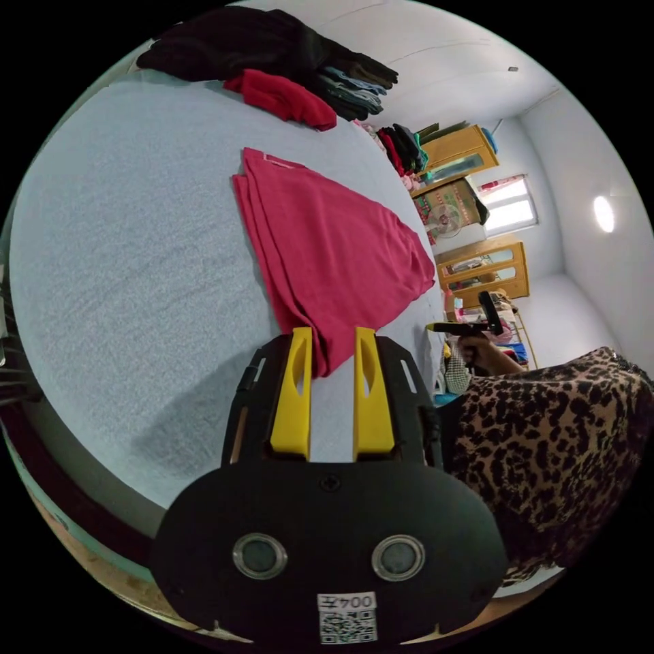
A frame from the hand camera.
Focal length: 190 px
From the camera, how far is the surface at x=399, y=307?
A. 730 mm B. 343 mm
B.
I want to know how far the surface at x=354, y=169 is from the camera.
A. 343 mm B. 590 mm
A.
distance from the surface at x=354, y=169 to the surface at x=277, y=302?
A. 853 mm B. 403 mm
B.
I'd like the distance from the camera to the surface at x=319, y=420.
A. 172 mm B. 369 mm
A.
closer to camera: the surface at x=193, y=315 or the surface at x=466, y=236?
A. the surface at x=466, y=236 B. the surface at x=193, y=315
B.
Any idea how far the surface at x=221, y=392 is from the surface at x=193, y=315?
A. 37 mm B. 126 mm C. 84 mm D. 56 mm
D.
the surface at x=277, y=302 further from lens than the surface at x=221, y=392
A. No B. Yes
B.
